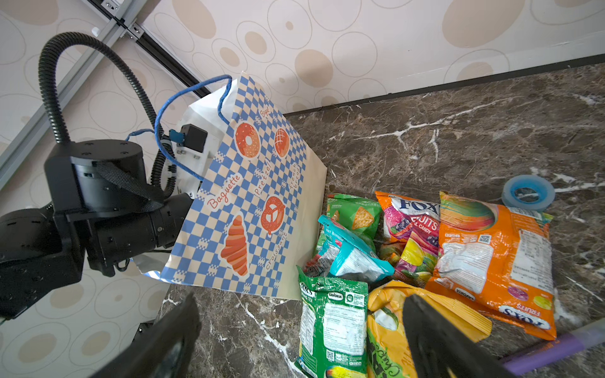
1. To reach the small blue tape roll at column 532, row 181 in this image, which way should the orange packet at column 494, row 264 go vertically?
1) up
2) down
1)
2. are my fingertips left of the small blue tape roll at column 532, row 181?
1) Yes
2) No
1)
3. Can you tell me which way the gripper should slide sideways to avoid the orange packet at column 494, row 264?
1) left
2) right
1)
